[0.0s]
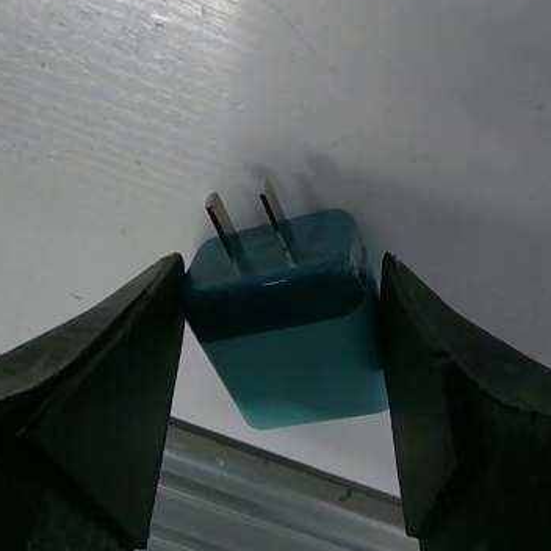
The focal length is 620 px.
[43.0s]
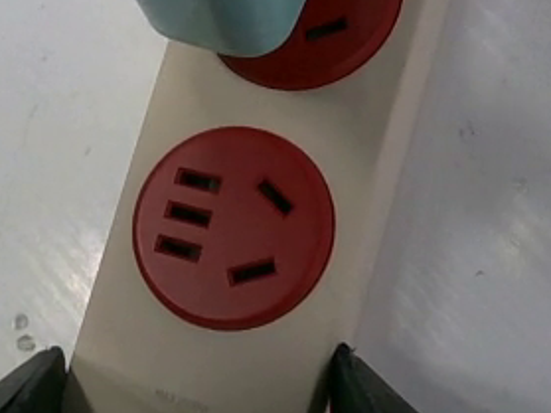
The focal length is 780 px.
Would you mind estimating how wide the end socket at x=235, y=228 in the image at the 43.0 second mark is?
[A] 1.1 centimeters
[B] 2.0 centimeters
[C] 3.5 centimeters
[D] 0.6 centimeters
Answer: C
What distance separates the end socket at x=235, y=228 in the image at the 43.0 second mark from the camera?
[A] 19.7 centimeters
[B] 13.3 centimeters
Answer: B
